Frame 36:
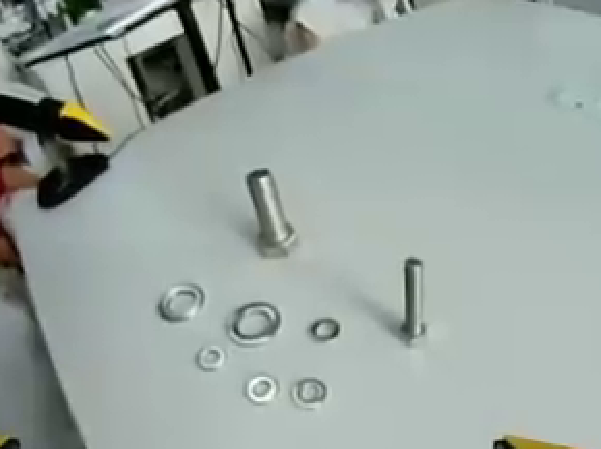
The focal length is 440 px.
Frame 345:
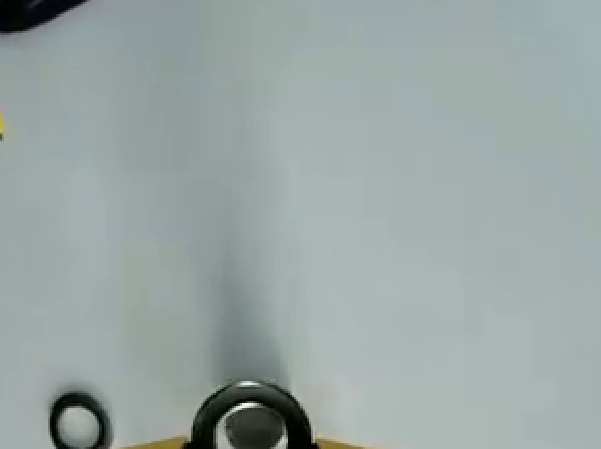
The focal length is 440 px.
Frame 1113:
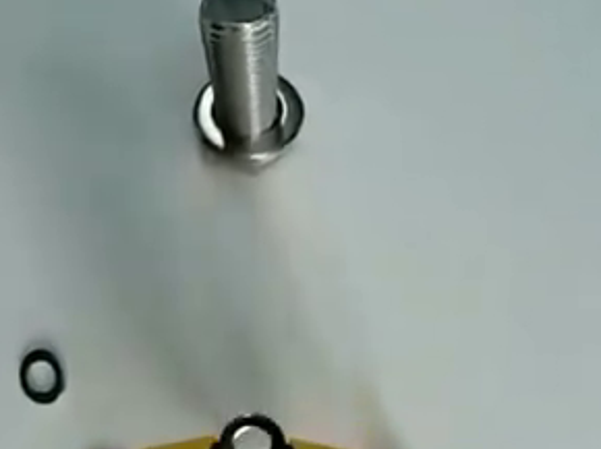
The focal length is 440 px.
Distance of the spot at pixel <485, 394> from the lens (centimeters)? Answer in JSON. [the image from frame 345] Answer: {"answer_cm": 19.9}
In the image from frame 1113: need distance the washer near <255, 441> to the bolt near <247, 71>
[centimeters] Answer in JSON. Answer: {"answer_cm": 10.7}
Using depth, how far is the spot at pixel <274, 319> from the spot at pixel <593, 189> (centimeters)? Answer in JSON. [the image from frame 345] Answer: {"answer_cm": 22.8}
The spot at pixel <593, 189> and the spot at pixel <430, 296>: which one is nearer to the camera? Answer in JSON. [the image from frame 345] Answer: {"answer": "spot at pixel <430, 296>"}
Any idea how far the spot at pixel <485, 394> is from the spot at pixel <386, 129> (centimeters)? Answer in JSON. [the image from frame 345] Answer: {"answer_cm": 15.5}
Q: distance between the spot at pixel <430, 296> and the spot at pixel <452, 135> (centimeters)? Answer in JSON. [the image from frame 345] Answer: {"answer_cm": 10.1}
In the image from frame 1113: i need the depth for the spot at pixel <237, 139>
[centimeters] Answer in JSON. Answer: {"answer_cm": 13.9}
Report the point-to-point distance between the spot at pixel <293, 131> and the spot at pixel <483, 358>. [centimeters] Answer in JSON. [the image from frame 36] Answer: {"answer_cm": 35.5}
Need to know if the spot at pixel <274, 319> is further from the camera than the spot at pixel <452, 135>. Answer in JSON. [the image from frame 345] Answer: {"answer": false}
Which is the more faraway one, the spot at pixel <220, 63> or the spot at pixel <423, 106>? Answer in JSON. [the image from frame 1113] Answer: {"answer": "spot at pixel <423, 106>"}
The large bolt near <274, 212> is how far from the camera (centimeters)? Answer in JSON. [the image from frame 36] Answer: {"answer_cm": 32.3}
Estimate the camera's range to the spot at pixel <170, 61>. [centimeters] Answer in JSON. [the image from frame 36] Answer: {"answer_cm": 250.6}
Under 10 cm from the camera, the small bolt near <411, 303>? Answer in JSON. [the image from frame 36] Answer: {"answer": false}
